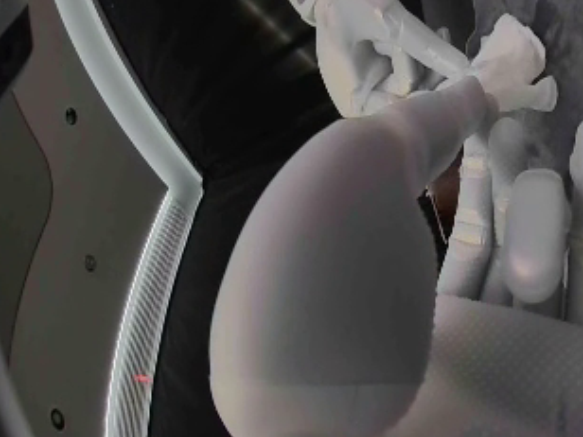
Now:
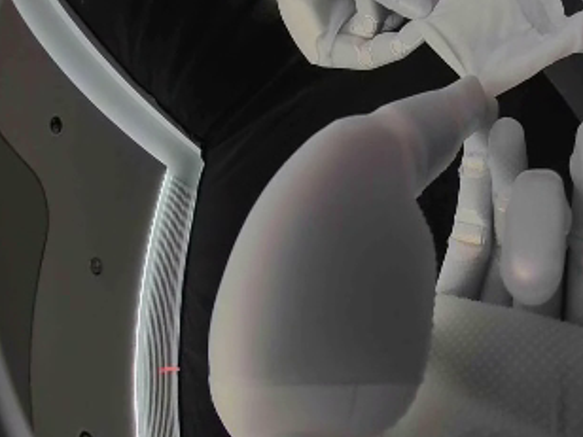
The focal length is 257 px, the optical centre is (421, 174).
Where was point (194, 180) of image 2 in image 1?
[192, 206]
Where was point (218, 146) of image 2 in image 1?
[221, 180]
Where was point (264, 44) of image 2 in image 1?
[276, 102]
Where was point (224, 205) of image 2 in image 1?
[220, 238]
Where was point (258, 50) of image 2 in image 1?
[271, 105]
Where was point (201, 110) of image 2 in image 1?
[210, 141]
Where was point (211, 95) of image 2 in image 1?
[221, 131]
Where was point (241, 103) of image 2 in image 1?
[248, 146]
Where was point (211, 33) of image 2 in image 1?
[230, 77]
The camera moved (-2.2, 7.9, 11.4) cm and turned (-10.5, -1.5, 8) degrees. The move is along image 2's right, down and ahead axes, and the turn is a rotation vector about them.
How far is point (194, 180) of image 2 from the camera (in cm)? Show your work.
In image 1: (192, 206)
Lens distortion: too large to triangulate
Depth by eye ≈ 116.7 cm
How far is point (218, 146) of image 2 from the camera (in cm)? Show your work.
In image 1: (221, 180)
Lens distortion: too large to triangulate
Depth by eye ≈ 123.2 cm
